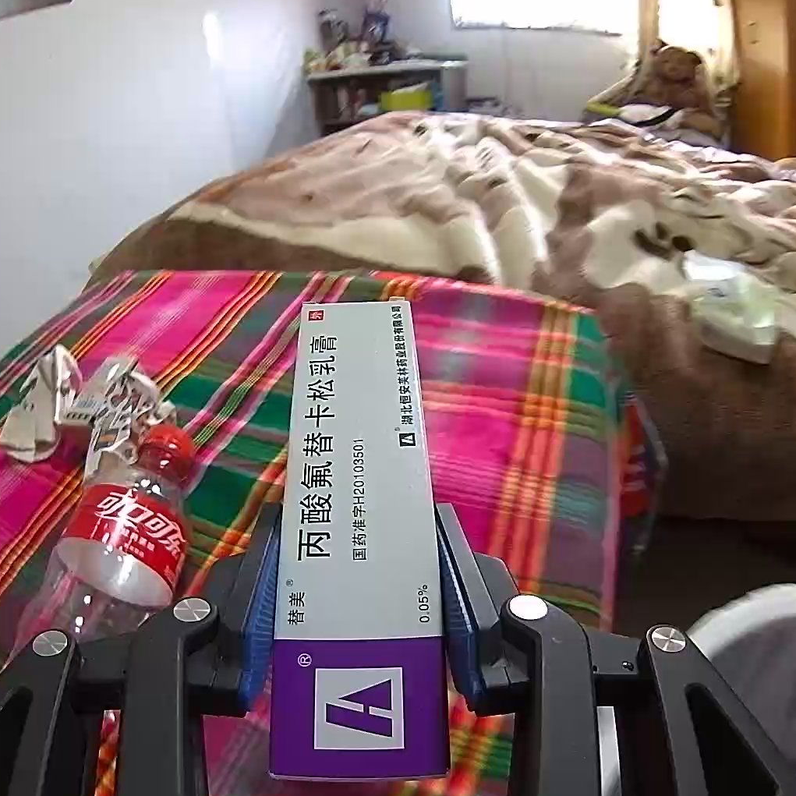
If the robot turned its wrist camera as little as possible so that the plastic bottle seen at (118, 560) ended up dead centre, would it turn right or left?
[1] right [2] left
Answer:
2
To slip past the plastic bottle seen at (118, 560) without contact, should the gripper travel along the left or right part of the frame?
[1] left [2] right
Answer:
2
